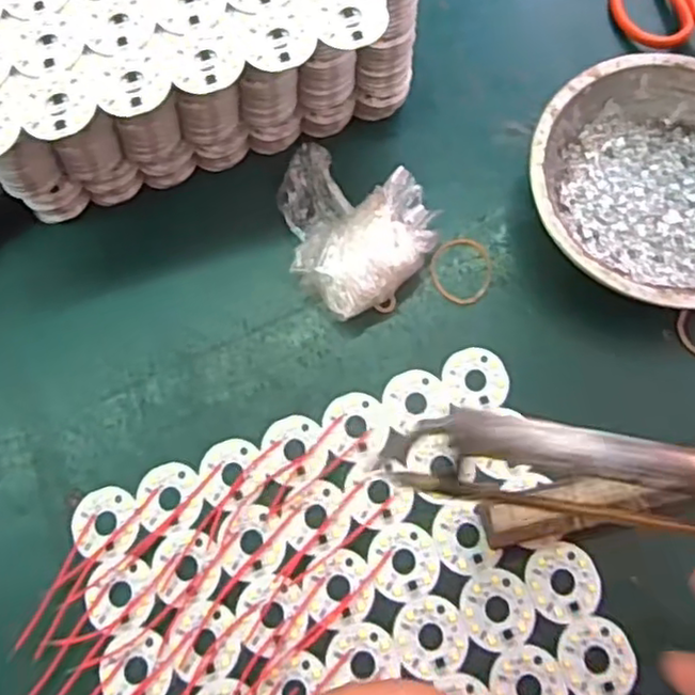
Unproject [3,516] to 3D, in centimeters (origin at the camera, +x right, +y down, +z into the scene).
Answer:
(-16.1, 7.3, 34.8)

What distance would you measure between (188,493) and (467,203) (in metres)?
0.198

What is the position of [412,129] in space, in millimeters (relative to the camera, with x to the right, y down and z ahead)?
(36, -124, 371)

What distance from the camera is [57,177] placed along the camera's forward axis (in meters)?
0.335

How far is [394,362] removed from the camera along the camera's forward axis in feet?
1.148

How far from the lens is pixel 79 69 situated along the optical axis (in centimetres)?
27.0

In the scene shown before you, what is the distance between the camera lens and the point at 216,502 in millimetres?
341

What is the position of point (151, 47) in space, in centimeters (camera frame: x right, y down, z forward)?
(-8.1, -12.5, 26.9)

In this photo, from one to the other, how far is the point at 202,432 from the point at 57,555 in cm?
8.2

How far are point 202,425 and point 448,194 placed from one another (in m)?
0.170

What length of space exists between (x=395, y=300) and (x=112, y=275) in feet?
0.495

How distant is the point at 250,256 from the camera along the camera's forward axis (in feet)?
1.205

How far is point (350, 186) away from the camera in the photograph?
0.361 meters

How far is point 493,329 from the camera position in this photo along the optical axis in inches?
13.74

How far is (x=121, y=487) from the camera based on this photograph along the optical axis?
347 millimetres

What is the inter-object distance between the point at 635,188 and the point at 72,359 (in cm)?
29.9

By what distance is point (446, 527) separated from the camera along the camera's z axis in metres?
0.332
